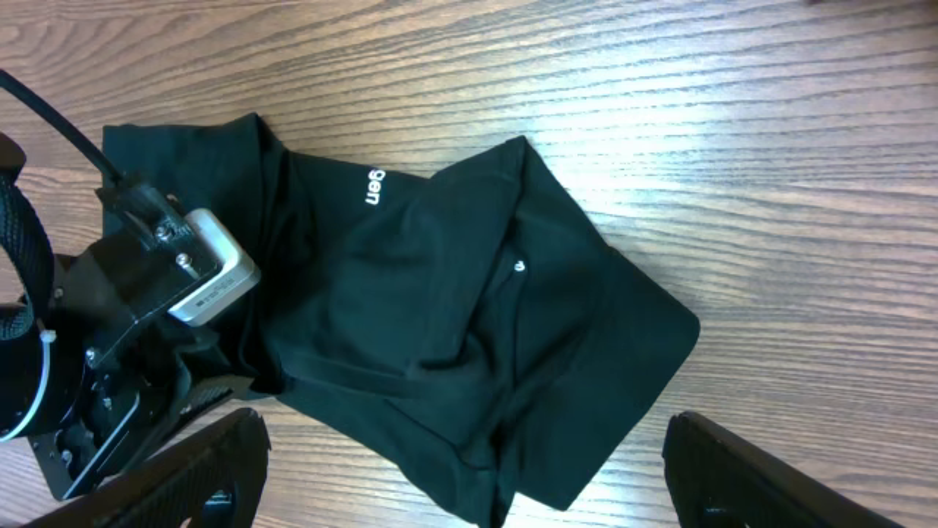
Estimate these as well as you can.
[request] Along the approach axis only, how far from the fingertips to the black cloth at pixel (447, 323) in mm? Roughly is fine. Digits only.
[reply] 176
[request] If the gripper were to line up with the black cloth, would it shift left or right?
[reply] left
